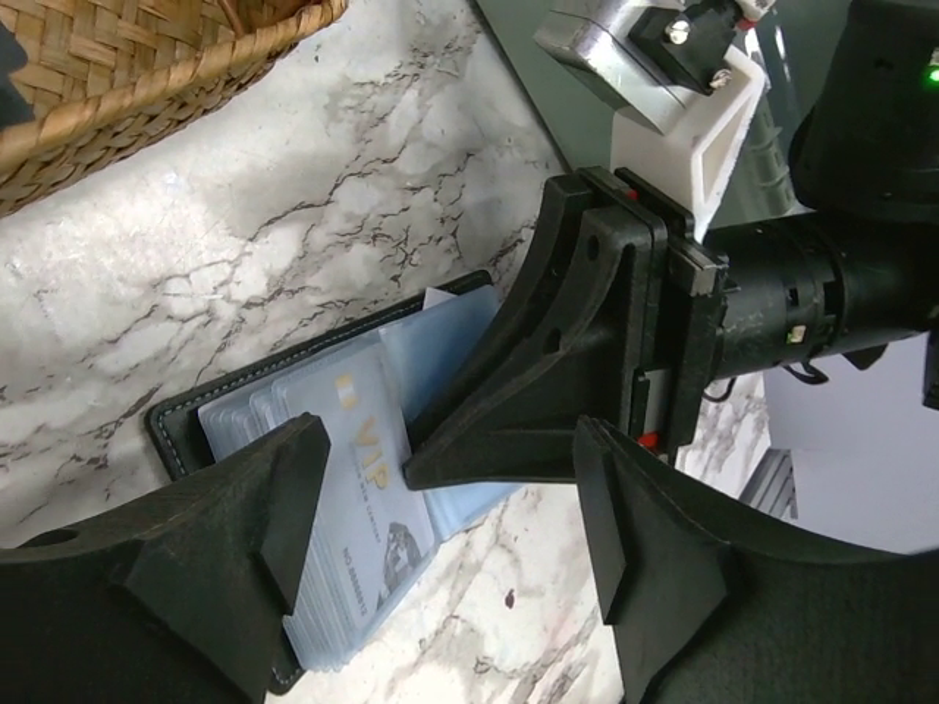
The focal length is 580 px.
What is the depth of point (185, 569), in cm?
7.8
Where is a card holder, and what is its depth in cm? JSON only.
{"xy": [173, 429], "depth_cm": 16.5}
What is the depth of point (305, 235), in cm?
20.3
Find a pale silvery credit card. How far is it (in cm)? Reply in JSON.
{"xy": [373, 524], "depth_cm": 20.1}
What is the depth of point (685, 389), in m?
0.19
